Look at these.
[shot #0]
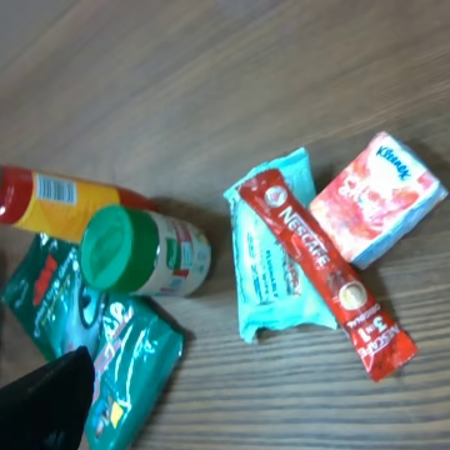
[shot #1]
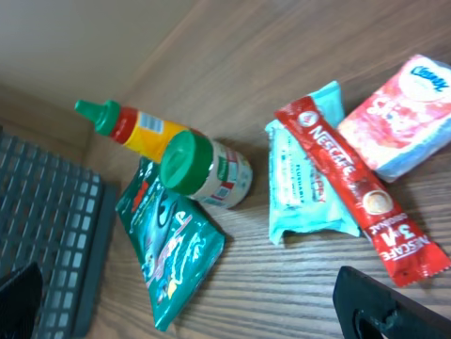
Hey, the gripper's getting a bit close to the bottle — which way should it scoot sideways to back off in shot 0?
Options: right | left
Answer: right
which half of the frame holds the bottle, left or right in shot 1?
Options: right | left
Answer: left
